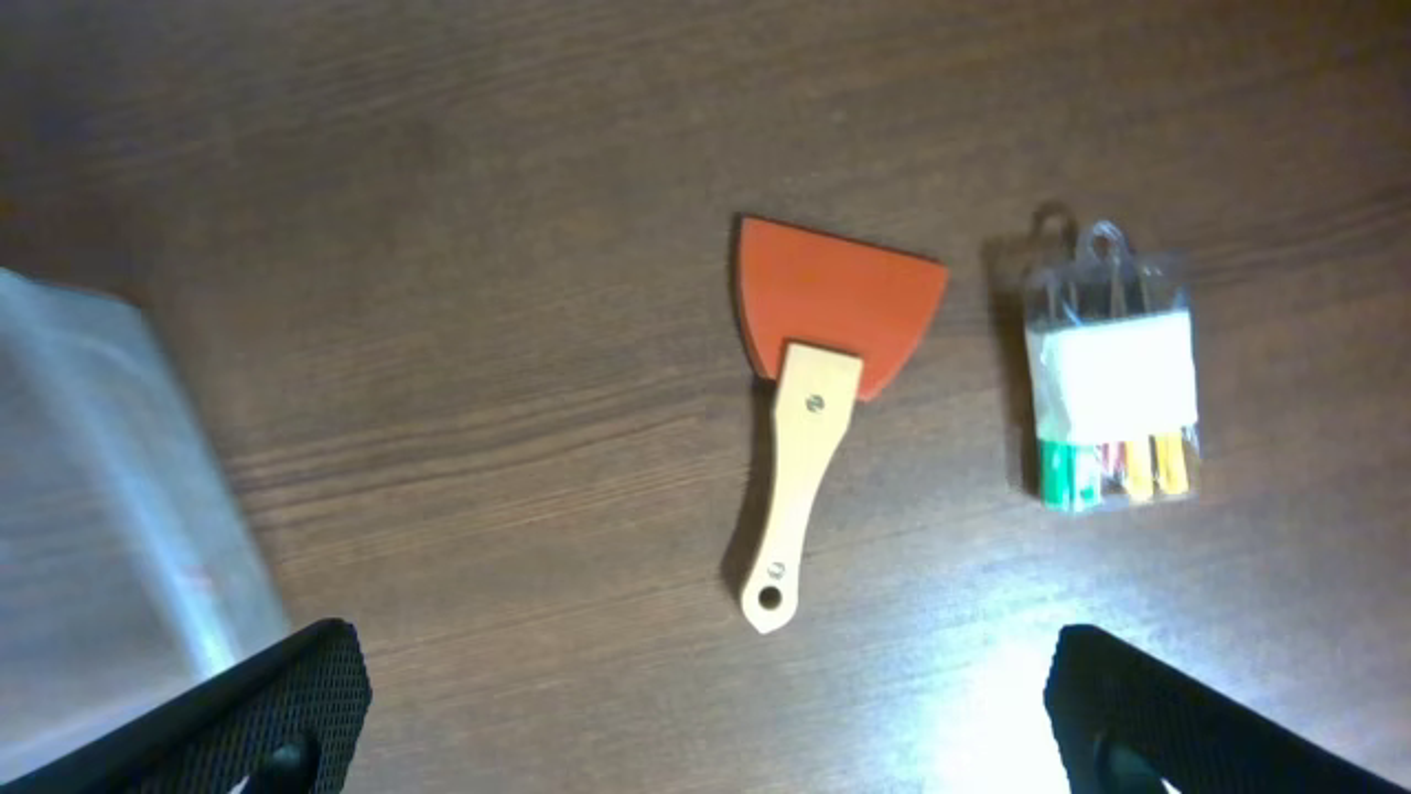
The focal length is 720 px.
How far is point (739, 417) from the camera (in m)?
0.336
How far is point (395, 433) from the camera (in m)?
0.332
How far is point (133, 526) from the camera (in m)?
0.329
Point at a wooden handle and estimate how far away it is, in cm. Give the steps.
Location: (821, 373)
Edge pixels: (761, 632), (826, 350)
Apparent span = sqrt((826 - 761)^2 + (632 - 350)^2) = 289 px
Physical span ≈ 13.0 cm
Distance = focal length * physical span / apparent span = 720 * 13.0 / 289 = 32.4 cm
